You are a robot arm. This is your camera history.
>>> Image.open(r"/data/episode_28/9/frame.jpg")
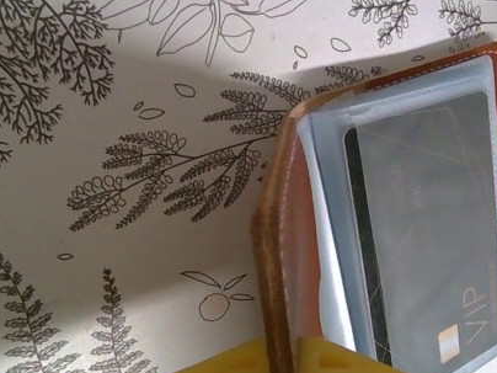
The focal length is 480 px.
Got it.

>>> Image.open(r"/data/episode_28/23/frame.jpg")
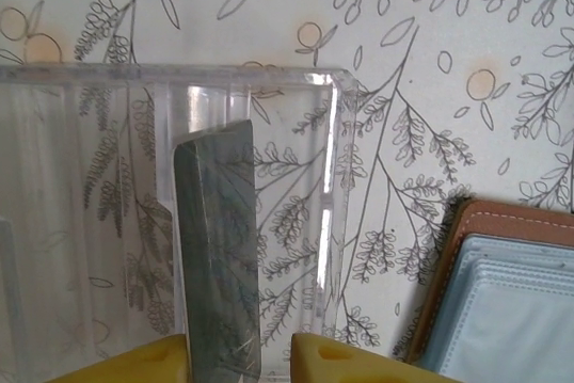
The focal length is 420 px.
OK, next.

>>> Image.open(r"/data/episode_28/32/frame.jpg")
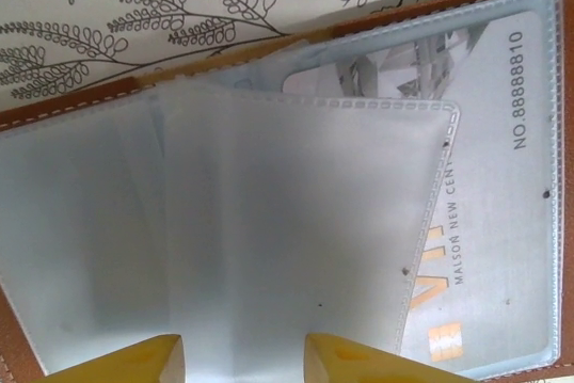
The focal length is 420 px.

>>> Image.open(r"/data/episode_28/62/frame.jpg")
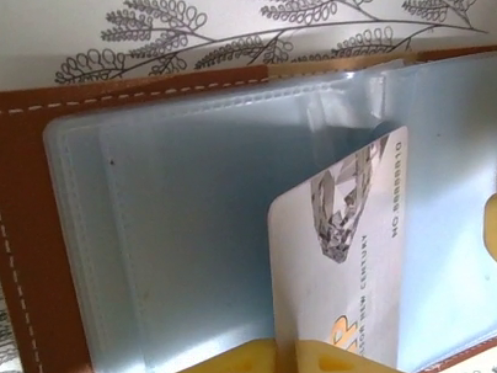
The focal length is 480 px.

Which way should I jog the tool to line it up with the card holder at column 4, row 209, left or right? Aligning the TCP with the card holder at column 4, row 209 requires a shift to the left.
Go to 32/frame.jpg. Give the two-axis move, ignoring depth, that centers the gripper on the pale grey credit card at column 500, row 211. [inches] Aiming the tool tip at the pale grey credit card at column 500, row 211 without moving forward requires 2.5 inches to the right and 1.0 inches up.
